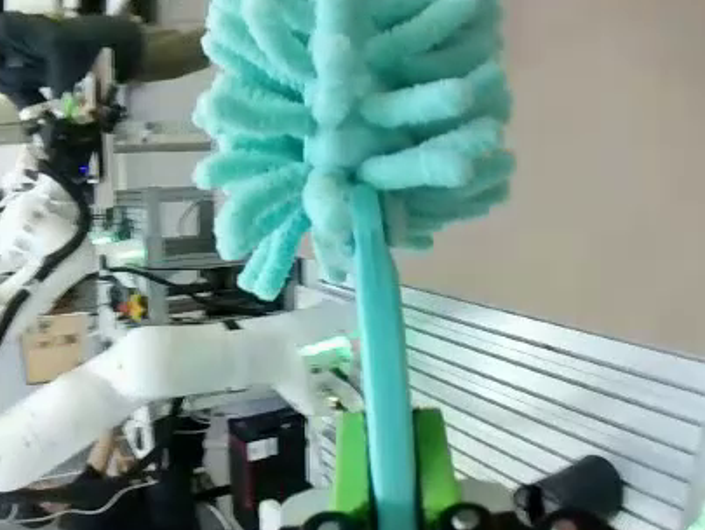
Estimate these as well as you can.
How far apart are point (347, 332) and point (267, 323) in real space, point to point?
5 inches
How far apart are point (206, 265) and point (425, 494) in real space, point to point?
88 inches
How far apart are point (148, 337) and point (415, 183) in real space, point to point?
30 inches
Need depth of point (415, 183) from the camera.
5 inches
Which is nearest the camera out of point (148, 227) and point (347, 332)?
Point (347, 332)
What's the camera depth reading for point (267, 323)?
39 inches
